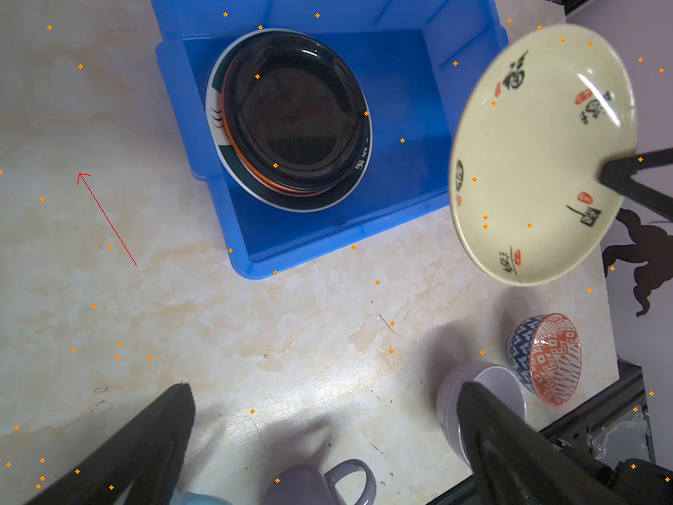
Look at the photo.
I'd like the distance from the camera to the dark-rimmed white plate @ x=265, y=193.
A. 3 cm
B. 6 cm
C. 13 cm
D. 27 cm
D
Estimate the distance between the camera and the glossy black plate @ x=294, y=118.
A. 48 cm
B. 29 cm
B
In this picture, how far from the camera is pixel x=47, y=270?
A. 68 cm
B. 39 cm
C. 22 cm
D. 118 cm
C
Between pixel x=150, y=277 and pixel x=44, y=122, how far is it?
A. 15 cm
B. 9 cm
A
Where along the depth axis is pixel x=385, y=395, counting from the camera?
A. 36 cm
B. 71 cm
A
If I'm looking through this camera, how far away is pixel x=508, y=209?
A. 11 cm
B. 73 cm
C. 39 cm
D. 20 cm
D
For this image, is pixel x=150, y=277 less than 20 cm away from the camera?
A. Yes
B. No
B
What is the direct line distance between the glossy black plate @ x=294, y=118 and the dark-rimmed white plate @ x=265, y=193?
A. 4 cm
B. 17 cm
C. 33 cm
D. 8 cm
D
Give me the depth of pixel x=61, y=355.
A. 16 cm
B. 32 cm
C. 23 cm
C
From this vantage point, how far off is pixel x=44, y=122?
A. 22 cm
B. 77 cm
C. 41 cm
A
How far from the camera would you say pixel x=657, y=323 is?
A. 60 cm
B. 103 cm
A
